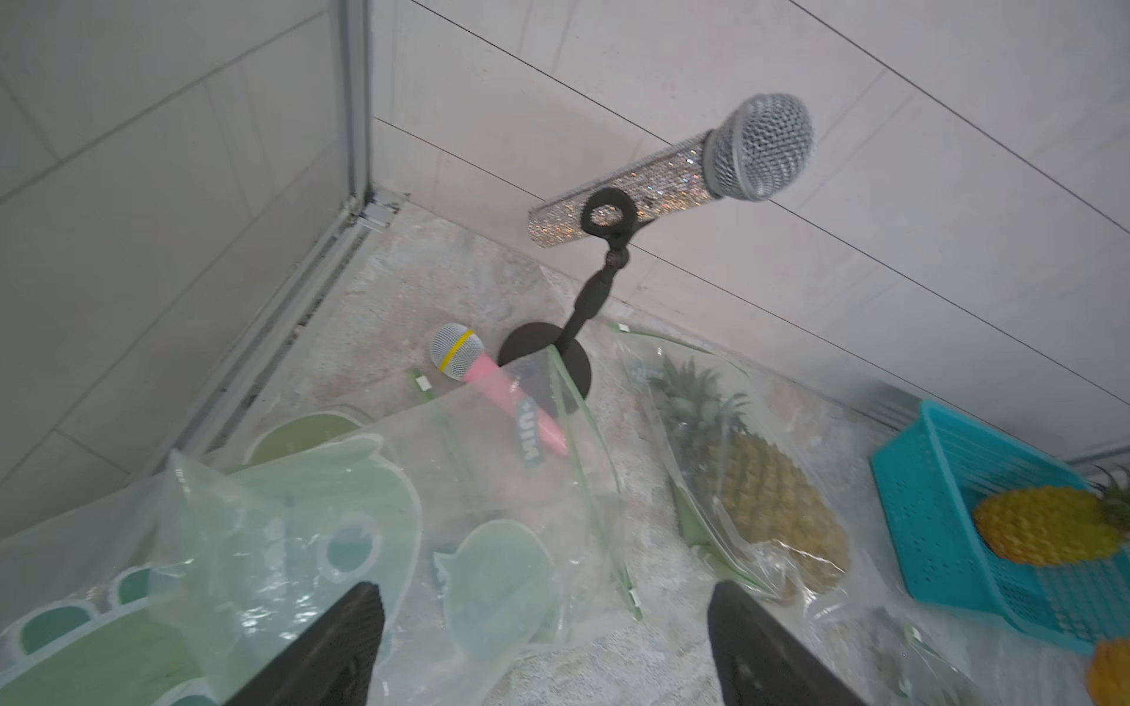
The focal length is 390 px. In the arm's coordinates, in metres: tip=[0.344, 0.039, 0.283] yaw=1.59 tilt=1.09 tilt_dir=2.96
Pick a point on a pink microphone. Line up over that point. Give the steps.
Pink microphone: pixel (461, 359)
Going straight down, the gripper lands at: (426, 631)
Gap right in the image ≈ -0.007 m (measured in the arm's xy plane; from this camera angle, the point appears right of the landing spot)
Gap up in the image ≈ 0.206 m
Image right, in the arm's axes = (cos(yaw), sin(yaw)) = (cos(1.59), sin(1.59)) = (-0.019, 1.000)
Image up, in the arm's axes = (-sin(yaw), cos(yaw)) = (-1.000, -0.019)
Move = gap right · image right + gap up · image up = -0.007 · (-0.019, 1.000) + 0.206 · (-1.000, -0.019) = (-0.206, -0.011) m
Target = tip + move = (0.344, 0.039) + (-0.206, -0.011) = (0.138, 0.028) m
Distance to move = √((-0.206)² + (-0.011)²) = 0.206 m
Lined up before the move (within 0.02 m)? 0.206 ≥ 0.02, so no
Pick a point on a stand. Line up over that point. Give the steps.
Stand: pixel (531, 336)
Going straight down, the gripper lands at: (426, 631)
Gap right in the image ≈ 0.071 m
Gap up in the image ≈ 0.269 m
Image right, in the arm's axes = (cos(yaw), sin(yaw)) = (cos(1.59), sin(1.59)) = (-0.019, 1.000)
Image up, in the arm's axes = (-sin(yaw), cos(yaw)) = (-1.000, -0.019)
Move = gap right · image right + gap up · image up = 0.071 · (-0.019, 1.000) + 0.269 · (-1.000, -0.019) = (-0.270, 0.066) m
Target = tip + move = (0.344, 0.039) + (-0.270, 0.066) = (0.074, 0.105) m
Distance to move = √((-0.270)² + 0.066²) = 0.278 m
Lined up before the move (within 0.02 m)? 0.278 ≥ 0.02, so no
